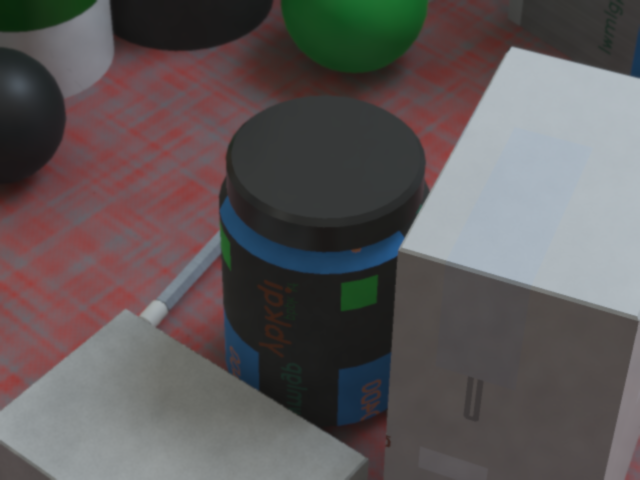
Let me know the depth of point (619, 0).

roughly 68.5 cm

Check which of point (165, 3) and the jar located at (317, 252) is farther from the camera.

point (165, 3)

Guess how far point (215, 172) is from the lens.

roughly 66.8 cm

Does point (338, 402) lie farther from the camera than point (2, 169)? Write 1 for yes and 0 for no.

0

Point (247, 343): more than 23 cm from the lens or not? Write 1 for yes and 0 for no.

1

